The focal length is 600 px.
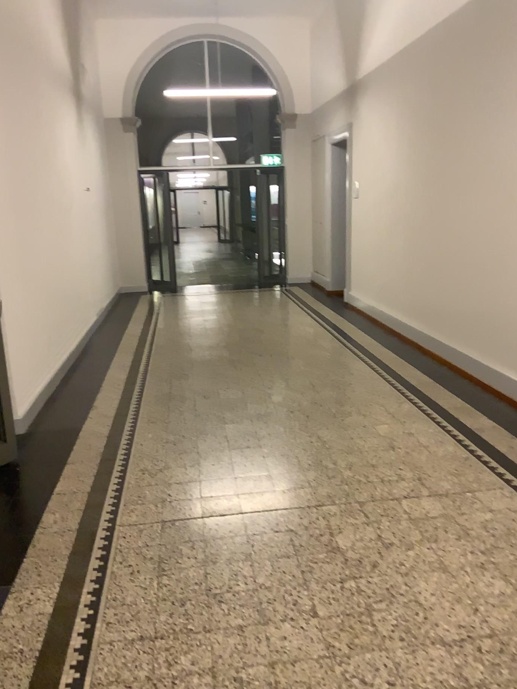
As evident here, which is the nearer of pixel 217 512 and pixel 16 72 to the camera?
pixel 217 512

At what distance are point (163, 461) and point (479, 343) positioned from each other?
2.71m

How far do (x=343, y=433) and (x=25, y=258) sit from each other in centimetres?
264

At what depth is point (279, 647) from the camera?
6.89 feet

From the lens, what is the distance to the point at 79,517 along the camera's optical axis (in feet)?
9.83

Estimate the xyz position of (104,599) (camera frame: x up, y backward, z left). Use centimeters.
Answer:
(-101, -239, 61)

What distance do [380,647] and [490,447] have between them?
189cm

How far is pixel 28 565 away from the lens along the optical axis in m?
2.60

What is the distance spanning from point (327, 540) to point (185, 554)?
639mm

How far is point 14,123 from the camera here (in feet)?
14.0

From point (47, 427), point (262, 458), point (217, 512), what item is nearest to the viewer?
point (217, 512)

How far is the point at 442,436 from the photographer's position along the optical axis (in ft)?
12.6

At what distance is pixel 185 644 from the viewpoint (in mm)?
2134

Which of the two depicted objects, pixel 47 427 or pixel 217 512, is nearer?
pixel 217 512

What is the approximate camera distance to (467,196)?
478 centimetres

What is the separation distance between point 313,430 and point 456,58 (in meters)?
3.30

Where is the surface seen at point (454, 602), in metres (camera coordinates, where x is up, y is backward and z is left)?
(-0.98, -2.30, -0.74)

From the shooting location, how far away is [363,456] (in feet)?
11.8

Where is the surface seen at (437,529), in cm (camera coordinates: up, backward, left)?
(-86, -280, -83)

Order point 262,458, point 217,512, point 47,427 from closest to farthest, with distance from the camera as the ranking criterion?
point 217,512
point 262,458
point 47,427

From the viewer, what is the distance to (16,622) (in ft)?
7.38

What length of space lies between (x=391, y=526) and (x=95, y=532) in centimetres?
140
